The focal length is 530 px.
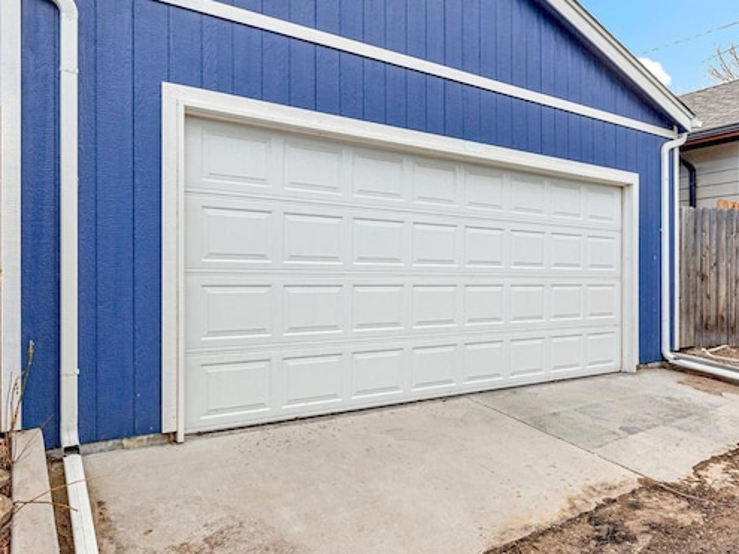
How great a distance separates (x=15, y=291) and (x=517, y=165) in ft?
12.8

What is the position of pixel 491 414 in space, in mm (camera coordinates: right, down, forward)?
(961, 1070, 4096)

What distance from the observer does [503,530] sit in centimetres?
242

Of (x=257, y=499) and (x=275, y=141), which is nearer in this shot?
(x=257, y=499)

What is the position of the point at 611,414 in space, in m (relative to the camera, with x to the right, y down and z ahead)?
(1.93, 1.09, 4.12)

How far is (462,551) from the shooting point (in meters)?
2.27

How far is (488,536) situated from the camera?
238 centimetres

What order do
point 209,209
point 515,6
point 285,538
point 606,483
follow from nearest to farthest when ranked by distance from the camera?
point 285,538
point 606,483
point 209,209
point 515,6

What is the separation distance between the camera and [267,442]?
341cm

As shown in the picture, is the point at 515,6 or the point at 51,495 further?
the point at 515,6

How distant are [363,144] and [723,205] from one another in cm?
572

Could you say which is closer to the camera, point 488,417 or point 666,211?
point 488,417

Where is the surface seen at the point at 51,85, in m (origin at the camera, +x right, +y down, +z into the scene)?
(-1.77, -1.07, 3.06)

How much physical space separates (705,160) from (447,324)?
6.36m

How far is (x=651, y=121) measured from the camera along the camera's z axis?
584 centimetres

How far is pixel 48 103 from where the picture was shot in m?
3.06

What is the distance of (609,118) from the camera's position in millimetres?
5471

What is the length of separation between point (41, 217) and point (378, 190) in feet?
7.35

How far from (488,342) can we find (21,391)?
345 centimetres

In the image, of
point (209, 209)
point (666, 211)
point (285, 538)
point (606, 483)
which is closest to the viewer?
point (285, 538)

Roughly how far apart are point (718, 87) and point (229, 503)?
11.3 meters

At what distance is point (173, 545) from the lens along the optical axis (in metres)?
2.26

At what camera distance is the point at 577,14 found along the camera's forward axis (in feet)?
16.6
